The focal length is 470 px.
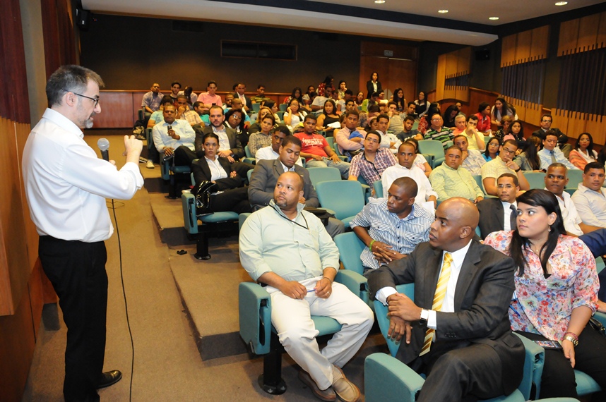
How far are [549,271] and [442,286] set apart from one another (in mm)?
572

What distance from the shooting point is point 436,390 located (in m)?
1.69

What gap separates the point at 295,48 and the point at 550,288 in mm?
12201

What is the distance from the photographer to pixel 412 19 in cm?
973

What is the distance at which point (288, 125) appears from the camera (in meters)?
8.08

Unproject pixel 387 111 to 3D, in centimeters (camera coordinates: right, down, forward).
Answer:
(161, -171, 896)

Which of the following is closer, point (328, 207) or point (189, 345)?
point (189, 345)

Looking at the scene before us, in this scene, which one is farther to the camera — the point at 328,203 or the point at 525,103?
the point at 525,103

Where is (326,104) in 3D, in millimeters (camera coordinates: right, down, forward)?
(416, -1707, 8234)

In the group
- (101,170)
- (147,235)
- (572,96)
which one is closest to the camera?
(101,170)

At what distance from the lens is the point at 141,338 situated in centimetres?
305

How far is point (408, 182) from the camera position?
2.94 metres

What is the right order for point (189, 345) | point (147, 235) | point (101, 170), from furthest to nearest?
point (147, 235), point (189, 345), point (101, 170)

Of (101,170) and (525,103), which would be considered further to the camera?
(525,103)

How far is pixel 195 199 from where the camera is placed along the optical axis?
159 inches

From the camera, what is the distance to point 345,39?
1394cm

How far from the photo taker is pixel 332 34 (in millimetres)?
13625

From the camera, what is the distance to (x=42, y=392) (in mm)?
2473

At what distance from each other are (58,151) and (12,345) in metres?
1.04

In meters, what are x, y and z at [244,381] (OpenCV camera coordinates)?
(-0.33, 1.03, 2.67)

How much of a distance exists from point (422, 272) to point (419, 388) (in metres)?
0.63

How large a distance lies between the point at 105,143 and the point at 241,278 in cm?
191

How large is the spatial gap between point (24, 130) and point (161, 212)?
7.91ft
